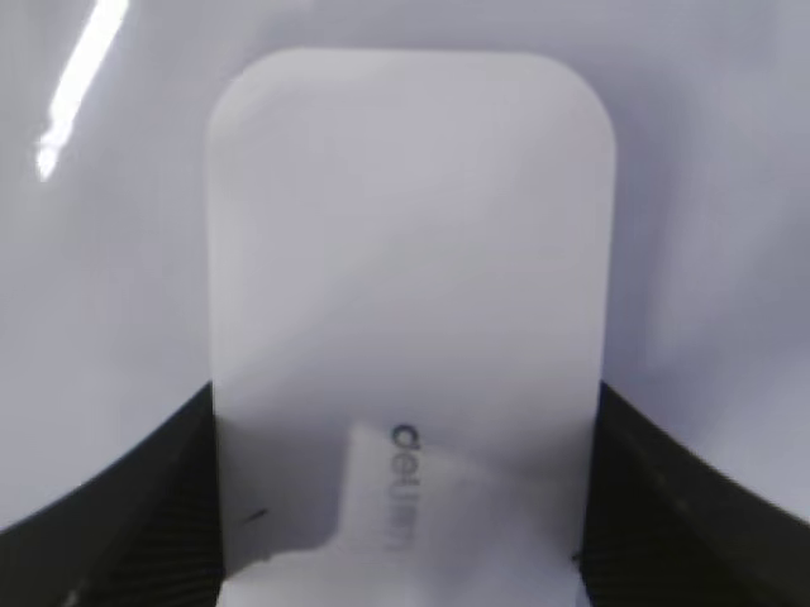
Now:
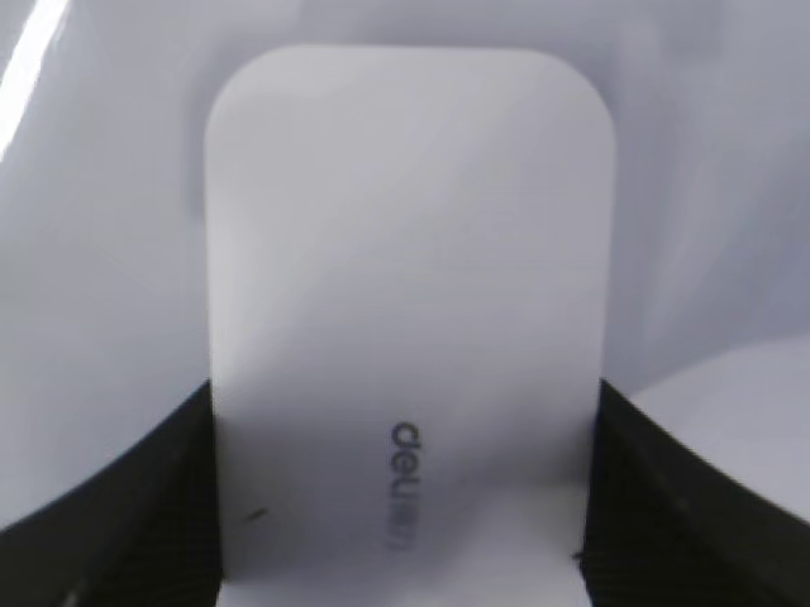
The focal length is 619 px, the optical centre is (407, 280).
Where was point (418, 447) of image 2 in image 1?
moved
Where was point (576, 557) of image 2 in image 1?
moved
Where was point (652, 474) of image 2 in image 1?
on the gripper
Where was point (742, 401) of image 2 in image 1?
out of view
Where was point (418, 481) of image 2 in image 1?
moved
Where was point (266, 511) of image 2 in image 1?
moved
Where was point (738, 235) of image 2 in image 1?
out of view
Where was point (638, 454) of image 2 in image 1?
on the gripper
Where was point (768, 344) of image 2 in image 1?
out of view
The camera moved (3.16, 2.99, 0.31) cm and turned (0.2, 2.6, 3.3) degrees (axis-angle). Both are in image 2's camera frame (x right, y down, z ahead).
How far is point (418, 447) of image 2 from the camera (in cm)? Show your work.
Same point in image 1: it moved, so can't triangulate
Estimated depth ≈ 9.8 cm
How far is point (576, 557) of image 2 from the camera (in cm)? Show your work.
Same point in image 1: it moved, so can't triangulate
Estimated depth ≈ 10.4 cm
